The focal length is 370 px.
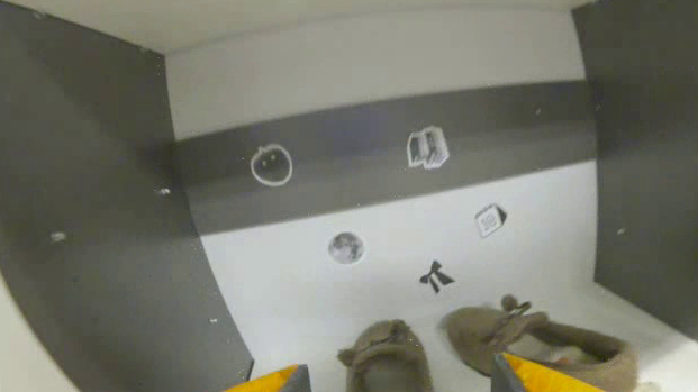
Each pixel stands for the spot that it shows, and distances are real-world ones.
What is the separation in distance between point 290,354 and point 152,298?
0.24 m

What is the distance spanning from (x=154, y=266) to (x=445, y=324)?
331 mm

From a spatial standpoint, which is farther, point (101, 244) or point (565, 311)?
point (565, 311)

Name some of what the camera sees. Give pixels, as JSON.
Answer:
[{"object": "cabinet", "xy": [73, 229]}]

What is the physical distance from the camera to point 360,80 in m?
0.37

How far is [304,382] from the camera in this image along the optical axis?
0.473 feet

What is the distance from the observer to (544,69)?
35.7 cm

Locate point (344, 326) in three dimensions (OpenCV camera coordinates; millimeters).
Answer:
(-9, 191, 436)

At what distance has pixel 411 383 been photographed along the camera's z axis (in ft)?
0.92

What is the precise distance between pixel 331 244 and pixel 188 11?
31.4 cm

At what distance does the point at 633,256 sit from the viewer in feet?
1.12

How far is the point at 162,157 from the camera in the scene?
13.32 inches

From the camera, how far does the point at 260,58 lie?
35.8 centimetres

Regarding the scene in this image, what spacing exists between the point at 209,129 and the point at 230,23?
0.14 metres

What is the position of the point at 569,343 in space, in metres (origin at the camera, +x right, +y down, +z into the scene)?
(0.202, 0.161, 0.265)

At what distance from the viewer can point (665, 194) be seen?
0.27m
